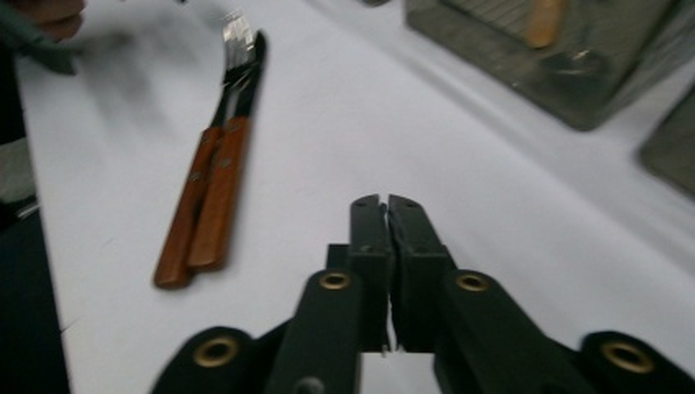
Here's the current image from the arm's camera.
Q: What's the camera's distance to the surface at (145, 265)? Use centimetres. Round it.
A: About 18 centimetres.
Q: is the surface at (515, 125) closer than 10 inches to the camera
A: Yes.
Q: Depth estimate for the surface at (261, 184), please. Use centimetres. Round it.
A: About 20 centimetres.
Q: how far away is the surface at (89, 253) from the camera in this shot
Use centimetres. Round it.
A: About 19 centimetres.
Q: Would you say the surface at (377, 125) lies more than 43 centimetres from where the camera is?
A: No.
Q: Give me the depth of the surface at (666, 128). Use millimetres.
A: About 148 millimetres.
